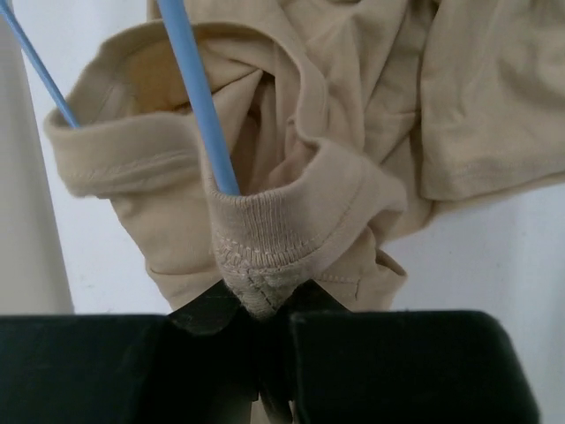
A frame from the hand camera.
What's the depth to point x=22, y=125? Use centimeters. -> 50.0 centimeters.
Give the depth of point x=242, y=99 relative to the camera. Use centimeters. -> Looks like 21.7 centimeters.
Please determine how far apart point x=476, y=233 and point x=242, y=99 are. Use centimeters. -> Estimated: 17.1 centimeters.
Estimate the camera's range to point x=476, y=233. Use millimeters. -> 219 millimeters, roughly.
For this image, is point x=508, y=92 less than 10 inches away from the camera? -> Yep
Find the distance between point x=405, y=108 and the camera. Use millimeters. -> 206 millimeters from the camera.
